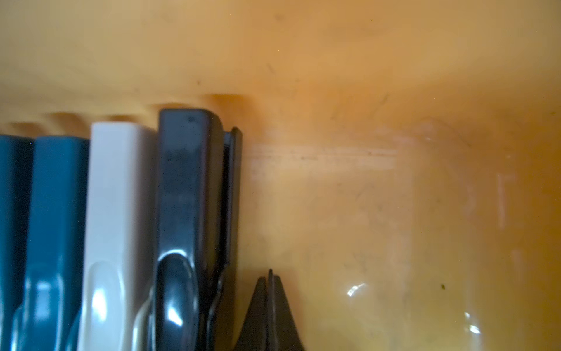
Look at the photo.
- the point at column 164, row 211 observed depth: 7 centimeters
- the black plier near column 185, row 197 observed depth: 7 centimeters
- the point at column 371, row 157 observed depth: 10 centimeters
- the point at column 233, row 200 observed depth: 9 centimeters
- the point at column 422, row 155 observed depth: 9 centimeters
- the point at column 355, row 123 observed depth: 9 centimeters
